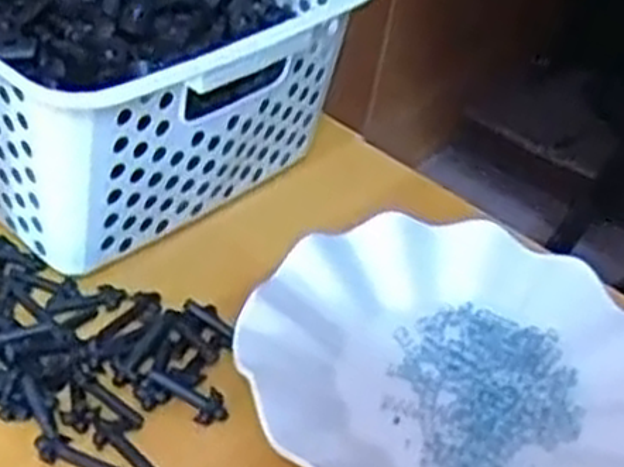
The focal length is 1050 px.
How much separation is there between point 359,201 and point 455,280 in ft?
0.33

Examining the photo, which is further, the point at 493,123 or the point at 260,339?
the point at 493,123

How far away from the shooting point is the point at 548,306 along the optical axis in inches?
19.88

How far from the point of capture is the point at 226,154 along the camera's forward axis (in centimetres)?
51.2

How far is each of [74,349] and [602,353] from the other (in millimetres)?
236

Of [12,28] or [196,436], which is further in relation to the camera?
[12,28]

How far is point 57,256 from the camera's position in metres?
0.49

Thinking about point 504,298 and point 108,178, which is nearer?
point 108,178

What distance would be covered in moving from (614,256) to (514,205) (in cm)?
14.6

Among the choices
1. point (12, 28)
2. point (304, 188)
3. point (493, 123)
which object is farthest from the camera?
point (493, 123)

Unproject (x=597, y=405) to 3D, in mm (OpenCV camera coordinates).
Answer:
(123, 74, 466)

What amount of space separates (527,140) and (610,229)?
0.761 feet

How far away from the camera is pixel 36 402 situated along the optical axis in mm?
432

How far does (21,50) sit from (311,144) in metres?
0.17

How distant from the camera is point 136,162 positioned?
462mm

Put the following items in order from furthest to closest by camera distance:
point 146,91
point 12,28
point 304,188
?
point 304,188 > point 12,28 > point 146,91

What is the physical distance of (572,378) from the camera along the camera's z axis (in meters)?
0.48

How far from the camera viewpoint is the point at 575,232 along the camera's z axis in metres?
1.41

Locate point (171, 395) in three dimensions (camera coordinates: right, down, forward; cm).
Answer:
(-5.9, 6.8, 44.6)

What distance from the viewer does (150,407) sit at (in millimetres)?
443

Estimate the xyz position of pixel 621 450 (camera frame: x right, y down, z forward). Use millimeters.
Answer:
(127, 89, 444)

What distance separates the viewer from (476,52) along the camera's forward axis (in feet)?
4.73

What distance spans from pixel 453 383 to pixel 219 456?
111 millimetres
